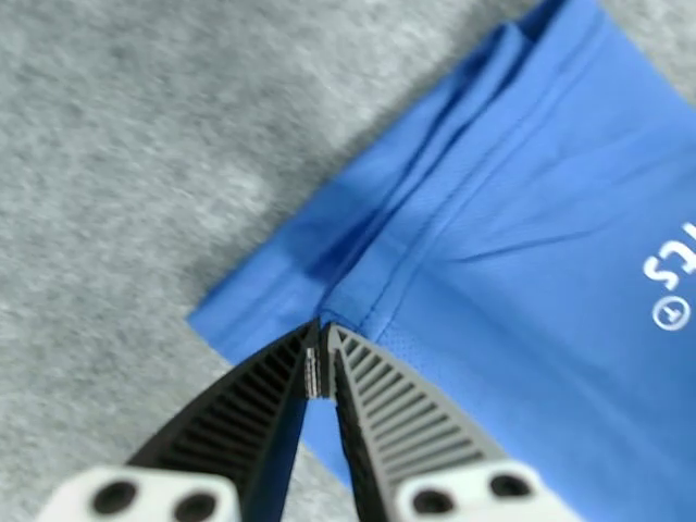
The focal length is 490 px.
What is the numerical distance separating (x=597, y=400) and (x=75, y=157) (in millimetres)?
197

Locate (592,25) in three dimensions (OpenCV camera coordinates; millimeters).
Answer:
(78, -72, 153)

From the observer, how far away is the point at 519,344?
172 millimetres

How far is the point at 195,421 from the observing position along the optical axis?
91 millimetres

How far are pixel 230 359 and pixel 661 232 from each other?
153 mm

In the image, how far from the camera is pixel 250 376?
104 millimetres

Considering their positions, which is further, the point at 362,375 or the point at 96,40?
the point at 96,40

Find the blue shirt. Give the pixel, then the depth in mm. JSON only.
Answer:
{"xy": [489, 273], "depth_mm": 167}

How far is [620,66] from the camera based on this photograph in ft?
0.516

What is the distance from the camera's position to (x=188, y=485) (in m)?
0.072

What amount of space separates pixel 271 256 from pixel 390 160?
2.01 inches

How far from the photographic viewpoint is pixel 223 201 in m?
0.166

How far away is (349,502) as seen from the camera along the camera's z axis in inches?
7.62

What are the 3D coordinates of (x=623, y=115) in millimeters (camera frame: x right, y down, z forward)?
(92, -46, 161)

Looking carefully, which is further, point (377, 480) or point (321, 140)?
point (321, 140)

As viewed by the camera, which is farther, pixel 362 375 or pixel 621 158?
pixel 621 158

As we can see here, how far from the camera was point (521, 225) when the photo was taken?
0.165 meters

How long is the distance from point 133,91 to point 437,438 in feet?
0.454
